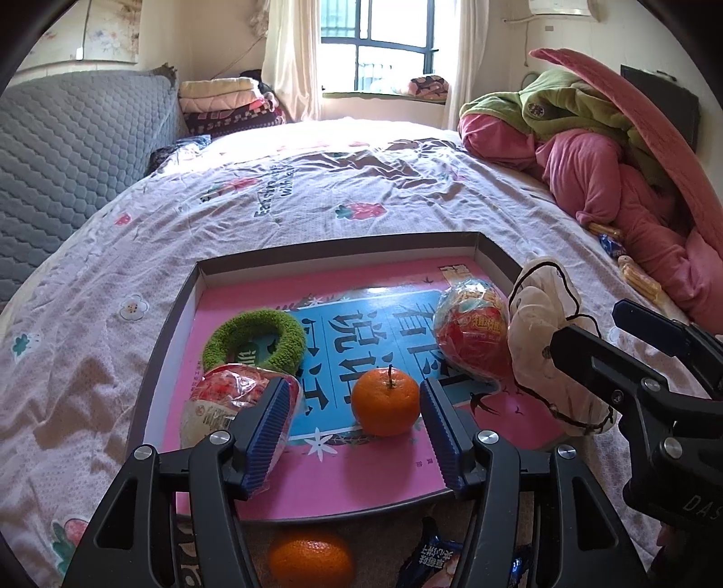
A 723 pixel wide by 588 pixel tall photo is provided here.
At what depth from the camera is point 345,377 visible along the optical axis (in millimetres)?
178

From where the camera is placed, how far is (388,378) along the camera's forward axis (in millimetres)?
139

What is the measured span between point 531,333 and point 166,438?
22.4 cm

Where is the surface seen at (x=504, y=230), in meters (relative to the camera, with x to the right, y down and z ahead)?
(0.208, -0.112, 0.344)

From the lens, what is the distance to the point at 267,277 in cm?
26.0

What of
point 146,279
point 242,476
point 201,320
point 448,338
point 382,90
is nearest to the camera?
point 242,476

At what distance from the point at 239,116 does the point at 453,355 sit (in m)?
1.840

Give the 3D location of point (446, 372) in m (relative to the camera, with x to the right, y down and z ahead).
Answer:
(0.060, 0.042, 0.180)

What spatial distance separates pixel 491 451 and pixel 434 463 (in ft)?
0.257

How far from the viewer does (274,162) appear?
56.6 cm

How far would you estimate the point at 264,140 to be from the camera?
803mm

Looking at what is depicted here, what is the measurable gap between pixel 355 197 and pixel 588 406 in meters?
0.404

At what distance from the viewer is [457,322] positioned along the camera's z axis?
0.525 ft

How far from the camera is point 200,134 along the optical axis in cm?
128.7

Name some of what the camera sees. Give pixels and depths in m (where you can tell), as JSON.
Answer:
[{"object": "round red packet", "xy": [472, 332], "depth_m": 0.152}, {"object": "grey quilted headboard", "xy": [76, 149]}, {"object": "orange", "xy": [384, 400], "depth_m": 0.135}, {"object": "blue wrapper", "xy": [433, 561]}, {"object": "bed", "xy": [316, 190], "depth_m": 0.432}, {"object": "shallow box", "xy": [343, 246], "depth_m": 0.266}]

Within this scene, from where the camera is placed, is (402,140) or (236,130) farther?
(236,130)

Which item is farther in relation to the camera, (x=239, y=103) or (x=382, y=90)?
(x=382, y=90)

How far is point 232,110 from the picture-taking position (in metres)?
1.248
